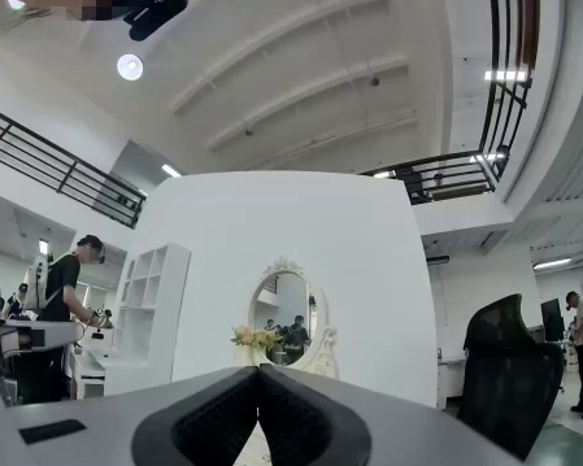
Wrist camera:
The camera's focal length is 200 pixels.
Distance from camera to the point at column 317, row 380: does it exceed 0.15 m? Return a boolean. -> false
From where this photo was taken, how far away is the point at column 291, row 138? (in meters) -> 5.20 m
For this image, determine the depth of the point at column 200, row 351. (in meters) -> 1.20 m
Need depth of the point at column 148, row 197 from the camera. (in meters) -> 3.23 m
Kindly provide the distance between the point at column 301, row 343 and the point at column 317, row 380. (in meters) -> 1.08 m
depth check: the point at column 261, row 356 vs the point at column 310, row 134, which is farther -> the point at column 310, row 134
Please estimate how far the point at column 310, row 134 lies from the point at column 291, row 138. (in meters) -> 0.52 m
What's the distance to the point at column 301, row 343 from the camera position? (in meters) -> 1.01 m
